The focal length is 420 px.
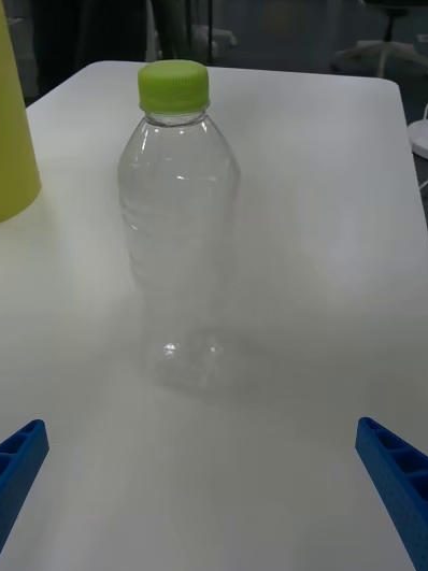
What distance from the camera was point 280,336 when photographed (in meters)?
0.342

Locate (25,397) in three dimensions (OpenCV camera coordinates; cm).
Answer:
(-13.6, 8.1, 29.7)

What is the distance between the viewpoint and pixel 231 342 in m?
0.337

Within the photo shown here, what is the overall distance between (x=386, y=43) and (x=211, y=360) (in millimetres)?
3625

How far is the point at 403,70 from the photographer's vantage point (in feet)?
10.656

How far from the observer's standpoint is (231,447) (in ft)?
0.886

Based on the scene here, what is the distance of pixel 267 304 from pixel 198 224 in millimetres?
172

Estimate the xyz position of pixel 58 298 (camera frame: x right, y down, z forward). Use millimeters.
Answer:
(-139, 12, 375)

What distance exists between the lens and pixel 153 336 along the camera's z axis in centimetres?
34.1

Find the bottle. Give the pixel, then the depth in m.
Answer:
(179, 223), 0.212 m

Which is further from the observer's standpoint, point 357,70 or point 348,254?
point 357,70

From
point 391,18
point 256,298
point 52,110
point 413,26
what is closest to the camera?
point 256,298

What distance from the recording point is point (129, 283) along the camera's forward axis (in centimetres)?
39.0

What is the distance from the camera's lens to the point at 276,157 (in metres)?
0.580

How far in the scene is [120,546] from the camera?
22.5 cm

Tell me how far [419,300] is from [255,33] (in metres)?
4.398

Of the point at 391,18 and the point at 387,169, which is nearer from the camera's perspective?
the point at 387,169

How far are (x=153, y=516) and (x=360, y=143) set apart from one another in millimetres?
556
